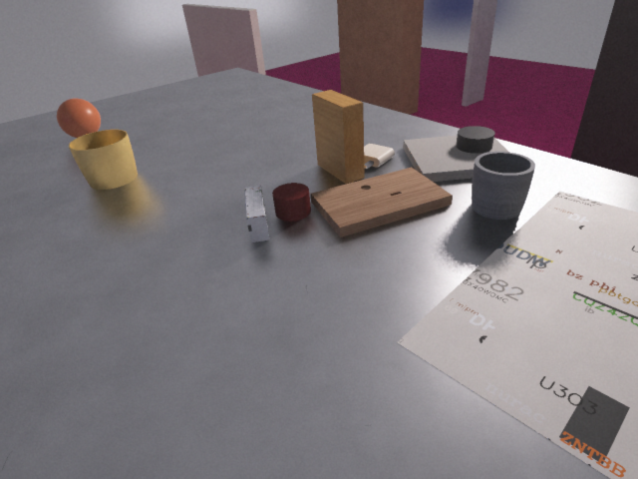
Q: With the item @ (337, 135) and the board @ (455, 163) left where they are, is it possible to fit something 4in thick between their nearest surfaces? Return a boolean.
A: False
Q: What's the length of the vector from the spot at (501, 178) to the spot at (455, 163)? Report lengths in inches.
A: Around 5in
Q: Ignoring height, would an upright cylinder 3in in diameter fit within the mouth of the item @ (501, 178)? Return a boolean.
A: False
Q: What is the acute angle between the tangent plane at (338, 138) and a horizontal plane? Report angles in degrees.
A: Around 90 deg
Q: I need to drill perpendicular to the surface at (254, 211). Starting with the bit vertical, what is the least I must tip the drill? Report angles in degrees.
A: Around 0 deg
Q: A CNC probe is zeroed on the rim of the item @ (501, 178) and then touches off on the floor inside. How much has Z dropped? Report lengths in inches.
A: Around 2in
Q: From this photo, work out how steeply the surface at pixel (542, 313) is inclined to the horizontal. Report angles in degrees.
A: Around 0 deg
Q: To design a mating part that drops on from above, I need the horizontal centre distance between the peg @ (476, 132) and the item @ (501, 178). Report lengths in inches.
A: Around 5in
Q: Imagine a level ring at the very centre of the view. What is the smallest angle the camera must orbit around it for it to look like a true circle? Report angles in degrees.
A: Around 55 deg
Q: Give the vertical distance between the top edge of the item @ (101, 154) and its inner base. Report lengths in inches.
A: Around 2in
